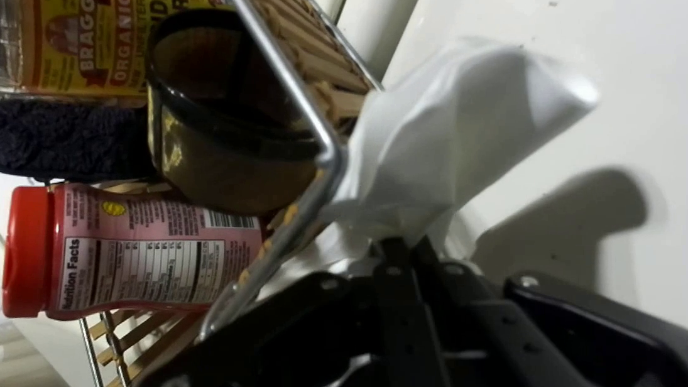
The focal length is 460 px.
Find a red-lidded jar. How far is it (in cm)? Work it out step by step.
Location: (109, 251)
Edges: (129, 307), (136, 194)
Span in the image = sqrt((136 - 129)^2 + (307 - 194)^2) = 113 px
True span: about 5.9 cm
Distance from the camera = focal length * true span / span in the image = 460 * 5.9 / 113 = 24.0 cm
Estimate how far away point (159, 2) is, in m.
0.209
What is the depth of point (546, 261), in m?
0.168
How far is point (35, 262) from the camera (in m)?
0.207
